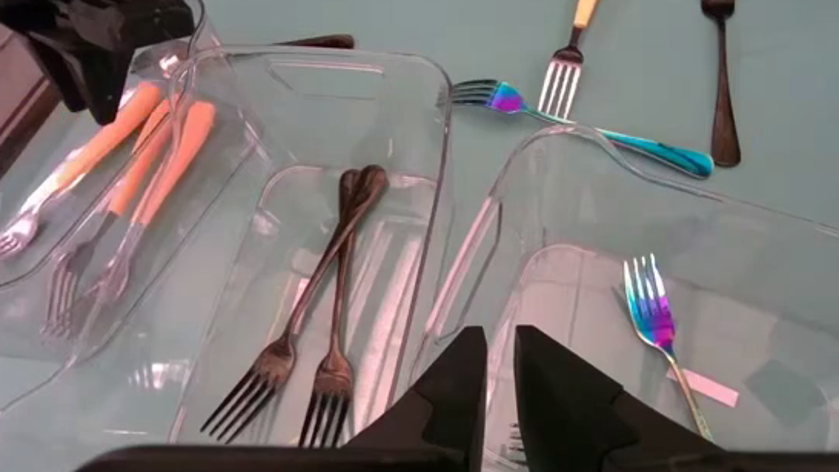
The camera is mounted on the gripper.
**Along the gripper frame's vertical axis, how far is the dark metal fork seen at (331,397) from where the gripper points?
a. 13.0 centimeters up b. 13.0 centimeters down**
b

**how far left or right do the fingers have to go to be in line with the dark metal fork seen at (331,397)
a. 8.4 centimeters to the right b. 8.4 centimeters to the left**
b

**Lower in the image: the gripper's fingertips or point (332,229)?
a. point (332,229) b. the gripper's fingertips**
b

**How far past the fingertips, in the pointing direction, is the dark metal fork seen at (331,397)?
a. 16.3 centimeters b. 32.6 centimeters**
a

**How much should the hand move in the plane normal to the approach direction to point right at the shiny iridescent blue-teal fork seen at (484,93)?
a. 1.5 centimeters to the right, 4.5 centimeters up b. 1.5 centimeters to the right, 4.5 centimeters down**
a

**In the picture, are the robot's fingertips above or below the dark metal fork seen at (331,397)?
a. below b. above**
b

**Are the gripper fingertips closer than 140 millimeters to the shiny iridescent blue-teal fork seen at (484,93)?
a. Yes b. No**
b

